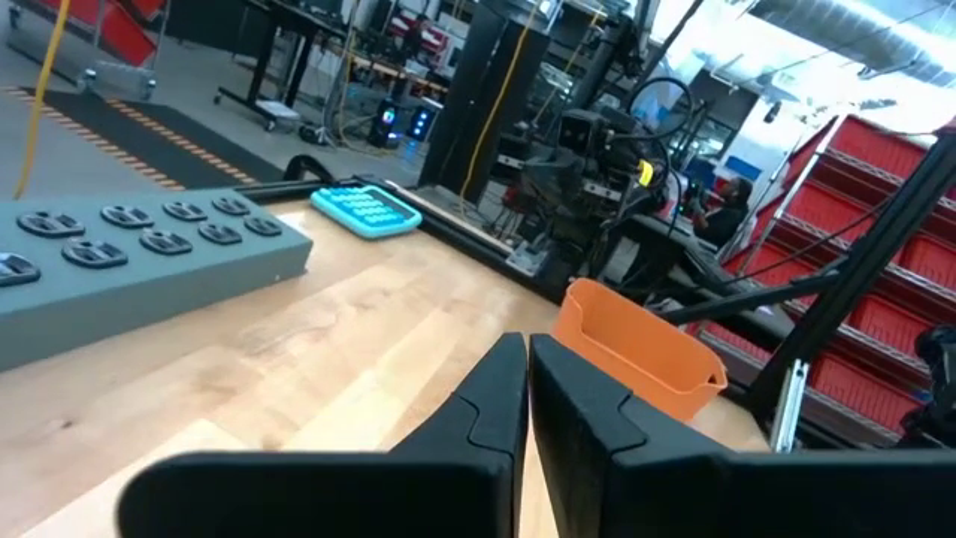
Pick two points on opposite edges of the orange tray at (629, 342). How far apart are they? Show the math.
True size ≈ 19.4 cm
Edge pixels: (563, 302), (714, 397)
Apparent size = √((714 − 563)² + (397 − 302)²) = 178 px
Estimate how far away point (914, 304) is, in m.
2.167
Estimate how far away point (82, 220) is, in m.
0.336
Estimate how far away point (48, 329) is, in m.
0.267
